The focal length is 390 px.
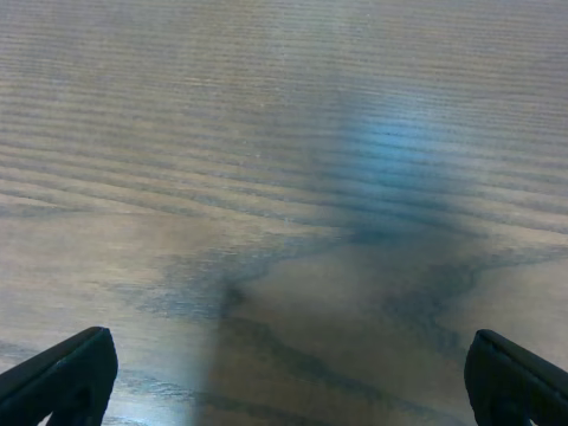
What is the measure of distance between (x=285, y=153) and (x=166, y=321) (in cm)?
9.7

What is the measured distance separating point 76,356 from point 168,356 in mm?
86

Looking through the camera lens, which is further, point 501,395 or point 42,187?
point 42,187

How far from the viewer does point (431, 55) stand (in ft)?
0.702

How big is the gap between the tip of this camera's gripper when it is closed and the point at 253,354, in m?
0.071

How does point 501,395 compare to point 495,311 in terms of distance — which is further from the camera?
point 495,311

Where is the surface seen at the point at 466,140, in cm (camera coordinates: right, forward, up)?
(9.2, 19.3, 3.7)

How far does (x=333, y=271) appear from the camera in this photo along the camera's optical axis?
0.171 m

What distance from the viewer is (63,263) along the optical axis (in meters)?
0.177

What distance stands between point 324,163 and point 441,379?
0.108 metres

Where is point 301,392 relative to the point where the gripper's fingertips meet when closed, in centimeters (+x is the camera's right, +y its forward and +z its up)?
(0.7, 5.9, -3.8)

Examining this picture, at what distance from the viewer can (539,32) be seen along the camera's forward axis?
0.217 meters

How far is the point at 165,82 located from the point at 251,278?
12.2 centimetres

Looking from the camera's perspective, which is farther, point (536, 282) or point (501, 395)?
point (536, 282)

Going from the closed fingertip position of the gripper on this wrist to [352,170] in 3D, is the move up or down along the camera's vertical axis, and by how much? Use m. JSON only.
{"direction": "up", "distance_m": 0.054}

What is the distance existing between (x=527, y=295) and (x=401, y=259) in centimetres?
5.5

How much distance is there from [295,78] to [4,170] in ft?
0.524

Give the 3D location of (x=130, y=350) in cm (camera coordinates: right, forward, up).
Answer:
(-6.5, 16.2, -5.8)

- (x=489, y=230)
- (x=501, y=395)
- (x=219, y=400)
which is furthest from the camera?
(x=489, y=230)

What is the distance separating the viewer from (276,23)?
227 mm

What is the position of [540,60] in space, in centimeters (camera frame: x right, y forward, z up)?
(14.2, 21.0, 8.4)

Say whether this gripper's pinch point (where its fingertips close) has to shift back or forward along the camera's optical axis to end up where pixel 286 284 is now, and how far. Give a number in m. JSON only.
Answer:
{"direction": "forward", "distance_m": 0.075}

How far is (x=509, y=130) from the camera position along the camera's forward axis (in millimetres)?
194

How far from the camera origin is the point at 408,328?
161mm

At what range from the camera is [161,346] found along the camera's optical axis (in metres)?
0.162

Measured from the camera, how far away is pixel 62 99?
0.212 metres

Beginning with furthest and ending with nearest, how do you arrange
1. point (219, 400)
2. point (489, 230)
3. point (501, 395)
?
point (489, 230)
point (219, 400)
point (501, 395)
